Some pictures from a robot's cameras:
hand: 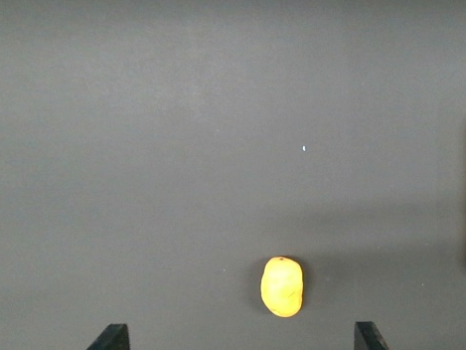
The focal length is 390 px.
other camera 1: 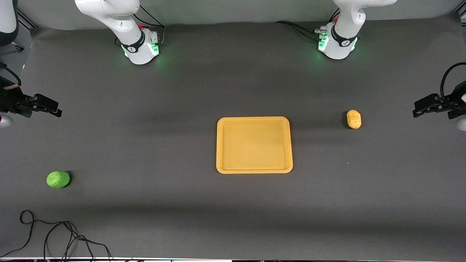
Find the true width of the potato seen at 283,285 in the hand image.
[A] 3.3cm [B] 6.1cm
B

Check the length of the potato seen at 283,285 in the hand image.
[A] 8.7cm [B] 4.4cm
A

